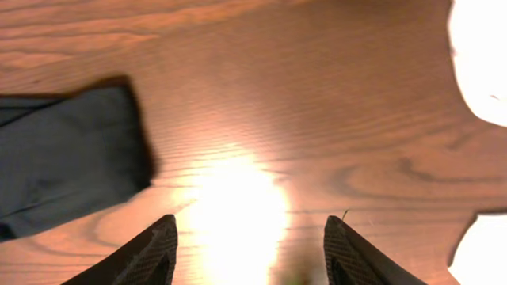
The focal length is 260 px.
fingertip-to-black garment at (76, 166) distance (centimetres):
27
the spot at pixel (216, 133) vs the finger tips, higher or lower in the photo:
higher
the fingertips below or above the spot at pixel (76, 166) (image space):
below
